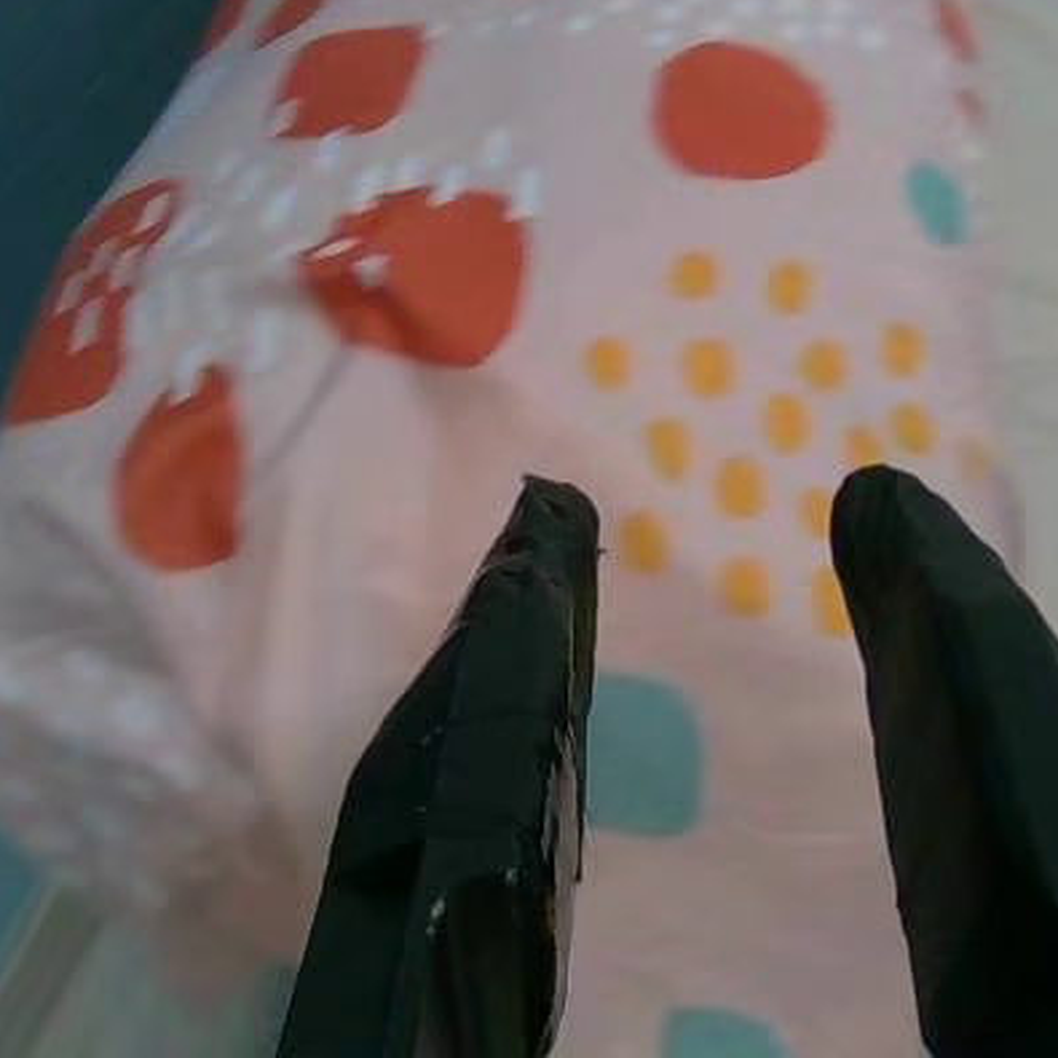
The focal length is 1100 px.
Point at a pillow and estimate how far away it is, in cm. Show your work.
Location: (558, 159)
Endpoints: (4, 412), (989, 412)
Apparent size = 989 - 4 = 985 px
Actual size ≈ 28.9 cm
Distance = focal length * actual size / apparent size = 1100 * 28.9 / 985 = 32.3 cm
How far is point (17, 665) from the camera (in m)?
0.327
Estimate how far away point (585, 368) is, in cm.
27.9
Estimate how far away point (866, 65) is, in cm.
35.2
